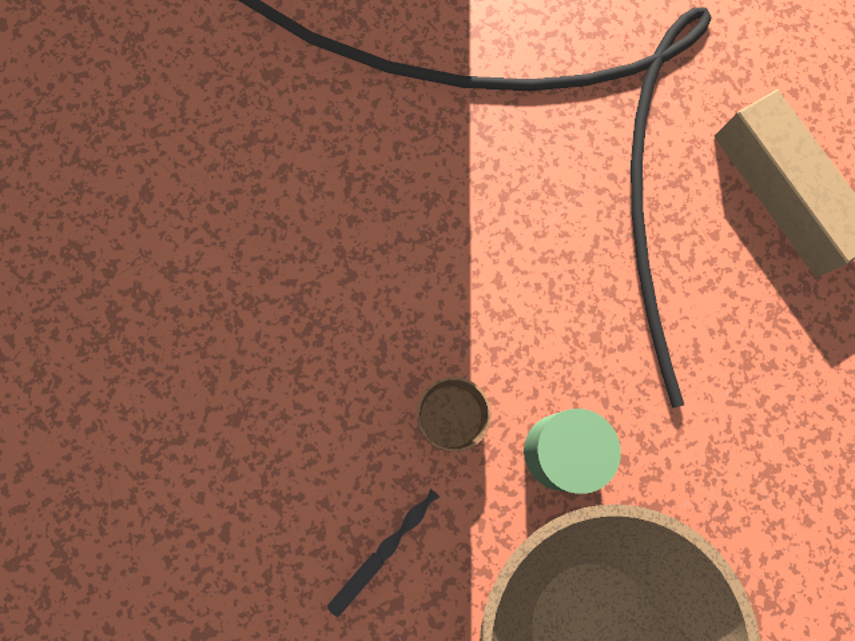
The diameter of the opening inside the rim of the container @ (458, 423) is 2.8 centimeters.
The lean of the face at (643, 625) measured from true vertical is 90 deg.
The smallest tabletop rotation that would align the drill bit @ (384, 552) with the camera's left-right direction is 48 deg.
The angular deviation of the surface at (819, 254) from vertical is 0 deg.
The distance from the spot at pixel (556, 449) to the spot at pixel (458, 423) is 4.7 centimeters.
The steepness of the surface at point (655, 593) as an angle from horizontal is 54 deg.
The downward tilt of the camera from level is 78 deg.
